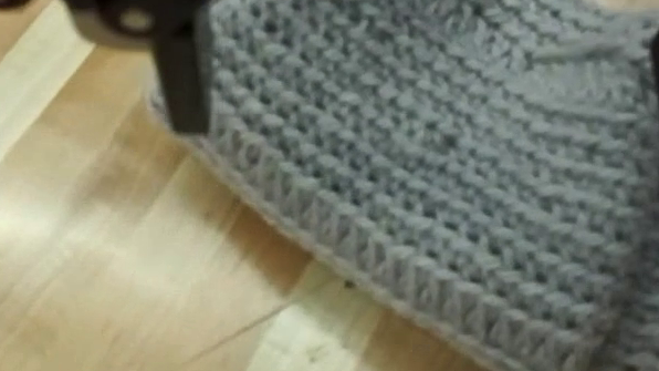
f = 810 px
What depth does the camera see the grey cloth at (463, 206) at?
Answer: It's 0.178 m away.
what is distance of the spot at (494, 89) to the camera
Answer: Estimated at 0.190 m.
Checking: how far is the spot at (433, 50) from the grey cloth at (463, 206)?
Answer: Looks like 0.039 m.
I want to know how far the spot at (364, 351) is from the spot at (344, 321).
Answer: Around 0.009 m, point to point.
From the viewpoint of this shot, is the spot at (344, 321) under 0.09 m away? (yes/no)
Answer: No.
Camera-to-spot at (606, 284) range?
Answer: I'd say 0.168 m.
0.31 m: is the spot at (433, 50) farther than that from the camera? (yes/no)
Answer: No.
